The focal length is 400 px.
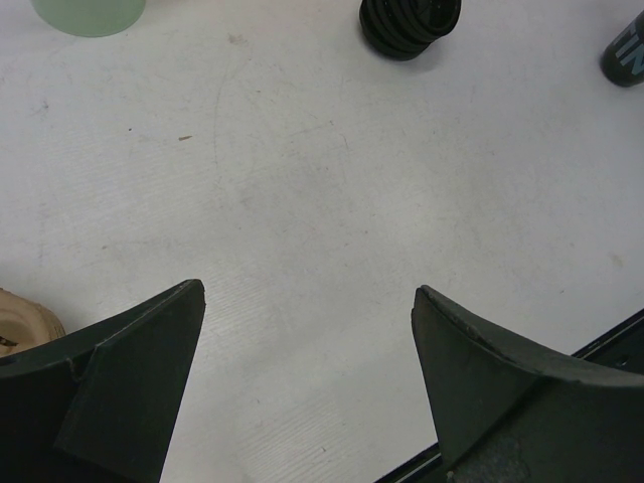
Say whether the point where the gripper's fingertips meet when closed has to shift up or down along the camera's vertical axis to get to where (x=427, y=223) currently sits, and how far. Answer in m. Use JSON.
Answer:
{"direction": "up", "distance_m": 0.039}

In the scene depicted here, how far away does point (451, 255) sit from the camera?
0.39m

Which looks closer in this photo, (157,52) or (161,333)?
(161,333)

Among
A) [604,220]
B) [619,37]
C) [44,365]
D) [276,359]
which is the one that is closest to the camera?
[44,365]

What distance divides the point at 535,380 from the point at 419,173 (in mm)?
368

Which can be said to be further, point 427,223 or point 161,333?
point 427,223

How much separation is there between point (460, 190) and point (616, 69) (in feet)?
0.94

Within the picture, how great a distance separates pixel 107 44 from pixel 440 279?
0.40 meters

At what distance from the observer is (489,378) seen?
0.08 meters

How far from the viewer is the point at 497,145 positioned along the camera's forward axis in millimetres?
443

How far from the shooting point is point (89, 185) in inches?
13.40

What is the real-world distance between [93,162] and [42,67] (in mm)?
108

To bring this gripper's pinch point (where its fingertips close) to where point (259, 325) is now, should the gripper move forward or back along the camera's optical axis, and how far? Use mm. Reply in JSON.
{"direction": "forward", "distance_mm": 188}

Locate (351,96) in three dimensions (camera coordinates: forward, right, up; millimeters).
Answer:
(422, 34, 160)

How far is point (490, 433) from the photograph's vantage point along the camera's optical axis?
0.08m

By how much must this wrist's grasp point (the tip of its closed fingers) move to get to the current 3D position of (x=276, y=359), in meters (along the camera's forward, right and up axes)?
(0.183, -0.032, -0.078)

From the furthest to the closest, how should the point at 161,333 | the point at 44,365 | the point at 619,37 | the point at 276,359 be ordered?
the point at 619,37
the point at 276,359
the point at 161,333
the point at 44,365

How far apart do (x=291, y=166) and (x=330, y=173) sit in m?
0.04

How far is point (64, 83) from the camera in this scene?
36.2cm

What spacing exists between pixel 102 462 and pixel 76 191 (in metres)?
0.32

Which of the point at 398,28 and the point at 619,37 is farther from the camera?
the point at 619,37

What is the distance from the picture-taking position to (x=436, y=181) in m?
0.41

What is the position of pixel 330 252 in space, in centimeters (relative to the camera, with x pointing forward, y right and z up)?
(36.8, 1.0, -0.6)

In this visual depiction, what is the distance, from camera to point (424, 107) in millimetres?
437

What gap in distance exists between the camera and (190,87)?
38.6cm

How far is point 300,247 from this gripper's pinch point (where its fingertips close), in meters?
0.21

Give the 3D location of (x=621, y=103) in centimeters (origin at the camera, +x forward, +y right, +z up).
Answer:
(50.2, 38.7, 18.4)
